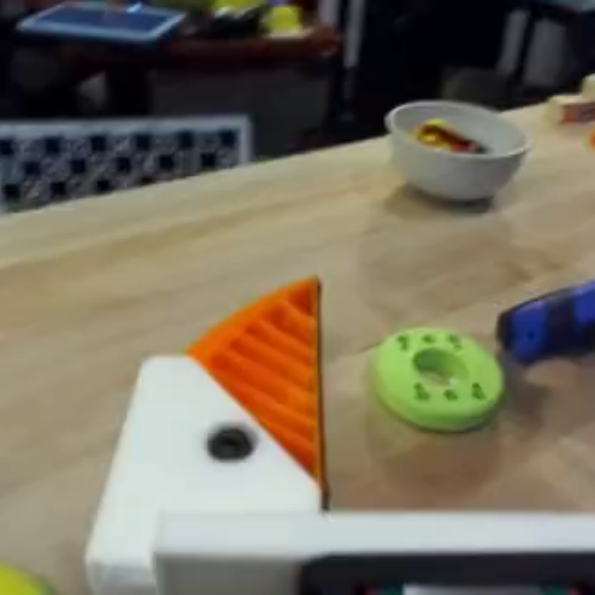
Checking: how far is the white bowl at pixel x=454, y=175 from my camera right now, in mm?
Maybe 666 mm.
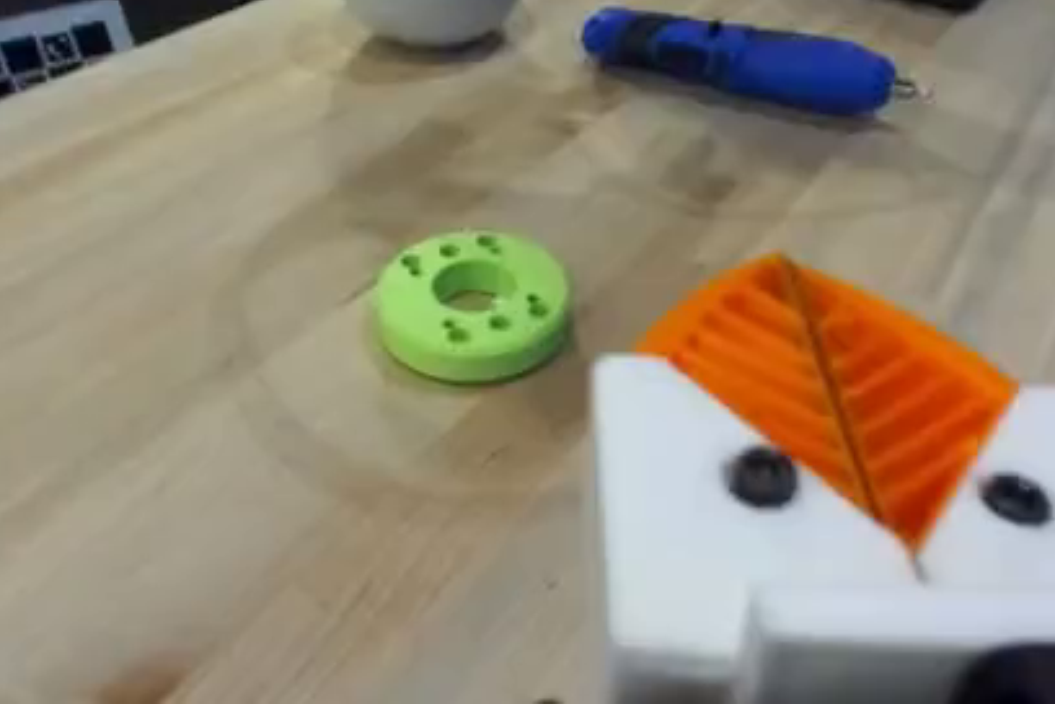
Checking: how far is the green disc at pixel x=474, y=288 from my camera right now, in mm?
Maybe 449 mm.
